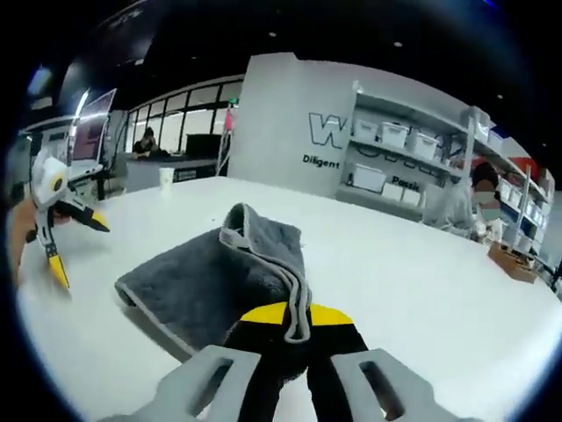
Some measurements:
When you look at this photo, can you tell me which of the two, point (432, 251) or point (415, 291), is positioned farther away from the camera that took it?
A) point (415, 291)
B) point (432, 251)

B) point (432, 251)

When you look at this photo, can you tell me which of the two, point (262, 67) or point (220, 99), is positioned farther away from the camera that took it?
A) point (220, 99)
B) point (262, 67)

A) point (220, 99)

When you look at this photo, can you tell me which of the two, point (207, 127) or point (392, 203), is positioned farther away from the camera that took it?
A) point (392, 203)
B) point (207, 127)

B) point (207, 127)

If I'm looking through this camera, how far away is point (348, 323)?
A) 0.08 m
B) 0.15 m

A) 0.08 m

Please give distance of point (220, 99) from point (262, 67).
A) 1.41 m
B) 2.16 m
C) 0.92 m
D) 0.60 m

A) 1.41 m

